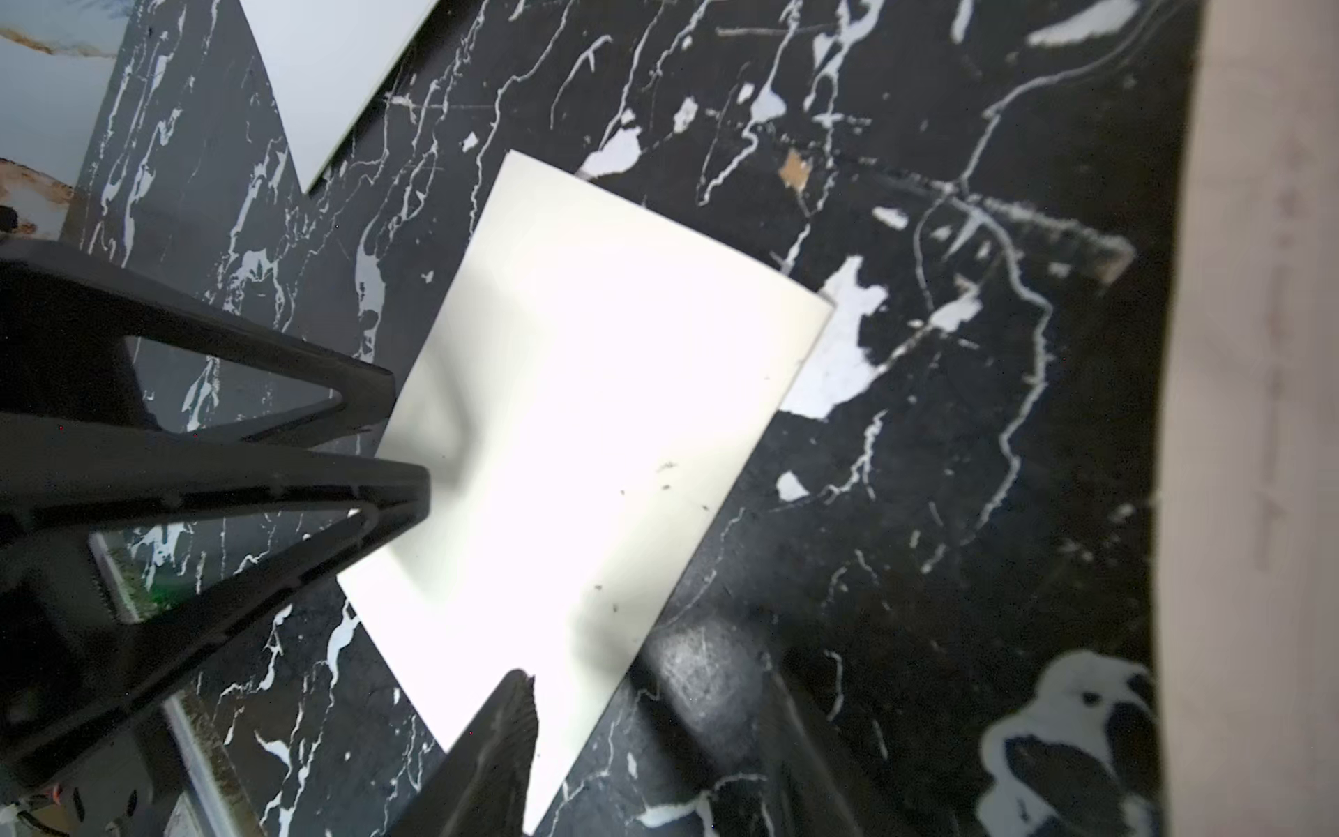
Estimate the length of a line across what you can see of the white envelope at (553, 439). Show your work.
True size: about 14.7 cm
Endpoints: (409, 697), (675, 224)
Apparent size = sqrt((675 - 409)^2 + (697 - 224)^2) = 543 px
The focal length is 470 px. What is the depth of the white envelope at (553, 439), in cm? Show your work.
Depth = focal length * true size / apparent size = 470 * 14.7 / 543 = 12.7 cm
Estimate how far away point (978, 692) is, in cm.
8.3
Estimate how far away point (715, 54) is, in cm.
11.7
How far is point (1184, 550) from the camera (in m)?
0.074
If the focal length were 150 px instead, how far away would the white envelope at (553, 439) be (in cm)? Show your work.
Depth = focal length * true size / apparent size = 150 * 14.7 / 543 = 4.1 cm
